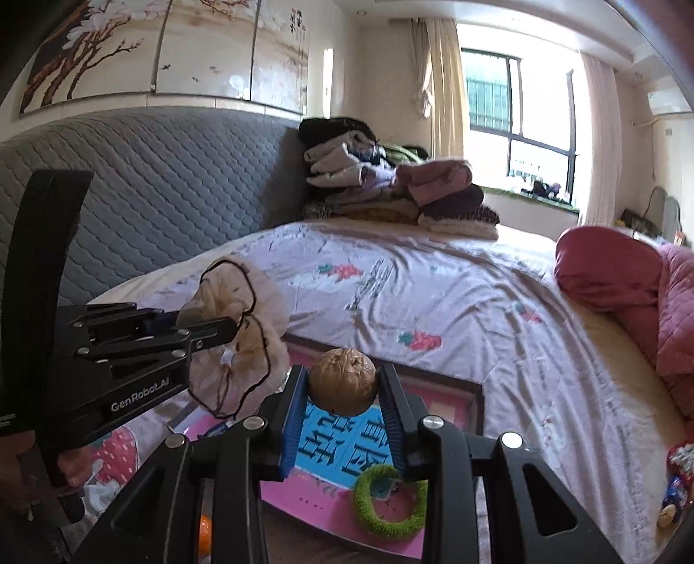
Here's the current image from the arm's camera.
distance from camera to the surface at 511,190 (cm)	215.0
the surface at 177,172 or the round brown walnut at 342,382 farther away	surface at 177,172
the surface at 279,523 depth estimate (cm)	16.6
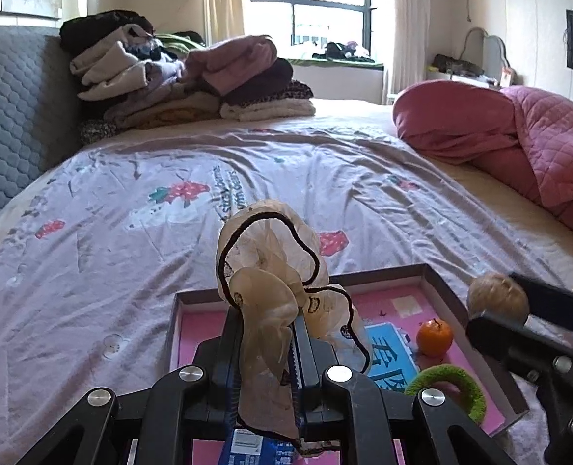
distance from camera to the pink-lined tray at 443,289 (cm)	31.4
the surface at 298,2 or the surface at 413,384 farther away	surface at 298,2
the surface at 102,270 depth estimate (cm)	35.4
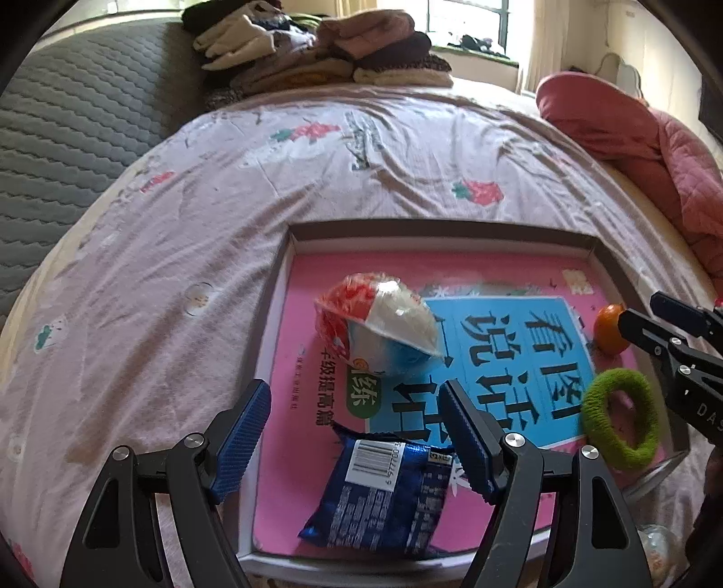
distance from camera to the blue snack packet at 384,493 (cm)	9.7
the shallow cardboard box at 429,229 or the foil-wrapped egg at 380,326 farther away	shallow cardboard box
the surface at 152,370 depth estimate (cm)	15.6
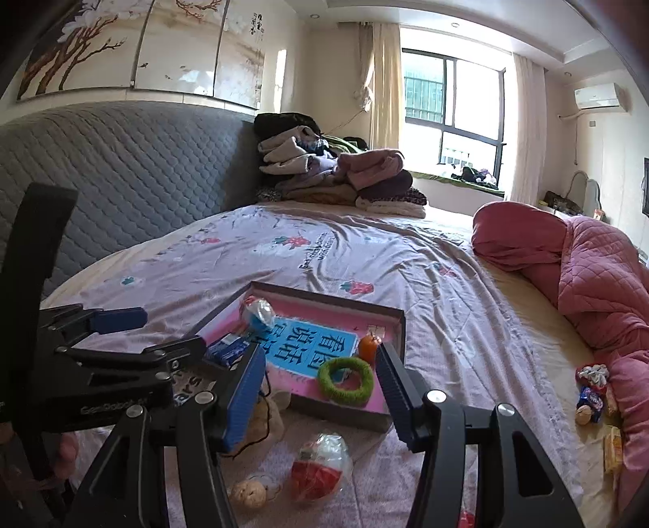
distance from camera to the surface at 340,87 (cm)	217.4
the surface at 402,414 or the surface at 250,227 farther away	surface at 250,227
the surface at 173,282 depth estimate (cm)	49.5
